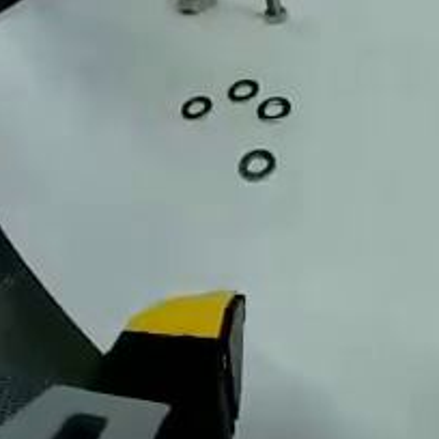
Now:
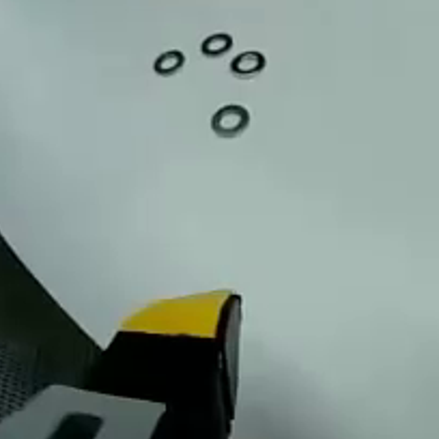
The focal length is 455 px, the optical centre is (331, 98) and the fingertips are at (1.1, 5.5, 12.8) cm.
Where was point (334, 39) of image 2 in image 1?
[357, 83]
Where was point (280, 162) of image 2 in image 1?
[305, 204]
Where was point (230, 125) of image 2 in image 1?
[257, 169]
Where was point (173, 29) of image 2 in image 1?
[199, 74]
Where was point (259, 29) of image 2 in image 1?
[284, 74]
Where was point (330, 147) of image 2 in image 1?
[353, 188]
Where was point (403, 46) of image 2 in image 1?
[424, 88]
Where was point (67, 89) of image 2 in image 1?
[95, 131]
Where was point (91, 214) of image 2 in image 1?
[118, 252]
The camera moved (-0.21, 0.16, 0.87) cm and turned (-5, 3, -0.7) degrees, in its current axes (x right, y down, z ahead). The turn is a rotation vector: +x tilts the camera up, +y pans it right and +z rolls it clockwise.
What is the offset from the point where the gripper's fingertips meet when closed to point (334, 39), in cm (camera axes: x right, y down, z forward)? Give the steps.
In image 1: (357, 83)
Lens distortion: small
Corrected for the turn = (357, 83) rotated by (5, -3, 0.7) degrees = (334, 43)
Parallax in y = 43 - 39 = 4 px, too small to triangulate
Estimated depth ≈ 25.1 cm
Right of the camera = (x - centre x) · depth / focal length = (334 - 331) · 25.1 / 455 = 0.2 cm
Down from the camera = (y - centre y) · depth / focal length = (39 - 98) · 25.1 / 455 = -3.3 cm
From the fingertips = (right, down, depth) - fingertips = (0.2, -3.3, 25.1) - (1.1, 5.5, 12.8) = (-0.9, -8.8, 12.3) cm
Between the fingers? no
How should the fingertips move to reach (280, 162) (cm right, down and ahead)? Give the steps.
In image 1: (305, 204)
Lens distortion: small
Corrected for the turn = (305, 204) rotated by (5, -3, 0.7) degrees = (281, 163)
Parallax in x = 281 - 280 = 1 px, too small to triangulate
Estimated depth ≈ 19.8 cm
Right of the camera = (x - centre x) · depth / focal length = (280 - 331) · 19.8 / 455 = -2.2 cm
Down from the camera = (y - centre y) · depth / focal length = (162 - 98) · 19.8 / 455 = 2.8 cm
From the fingertips = (right, down, depth) - fingertips = (-2.2, 2.8, 19.8) - (1.1, 5.5, 12.8) = (-3.3, -2.7, 7.0) cm
Between the fingers? no
